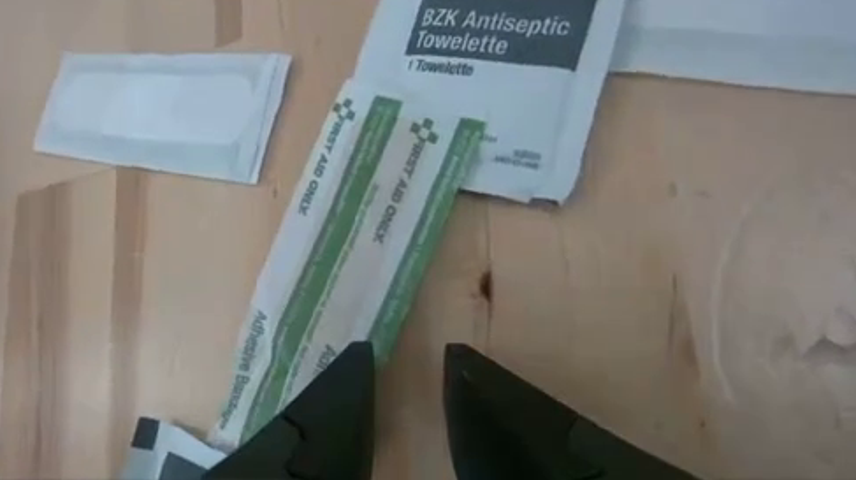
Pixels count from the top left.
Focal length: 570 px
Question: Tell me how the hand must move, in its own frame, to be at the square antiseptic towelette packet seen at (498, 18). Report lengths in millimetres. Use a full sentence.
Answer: Using the gripper's own axes, the move from the fingertips to the square antiseptic towelette packet seen at (498, 18) is 16 millimetres right, 62 millimetres up and 27 millimetres forward.

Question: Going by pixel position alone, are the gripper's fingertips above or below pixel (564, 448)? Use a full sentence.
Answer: In the 2D image, the gripper's fingertips are above pixel (564, 448).

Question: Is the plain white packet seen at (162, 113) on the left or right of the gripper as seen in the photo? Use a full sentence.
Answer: To reach the plain white packet seen at (162, 113), the hand has to go left.

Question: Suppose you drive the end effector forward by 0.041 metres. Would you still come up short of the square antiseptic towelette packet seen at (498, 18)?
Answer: No

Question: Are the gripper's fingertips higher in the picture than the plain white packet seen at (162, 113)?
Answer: No.

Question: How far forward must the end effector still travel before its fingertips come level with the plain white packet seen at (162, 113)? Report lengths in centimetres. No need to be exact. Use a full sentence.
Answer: In the gripper's forward direction, the gap from the tips to the plain white packet seen at (162, 113) measures 6 centimetres.

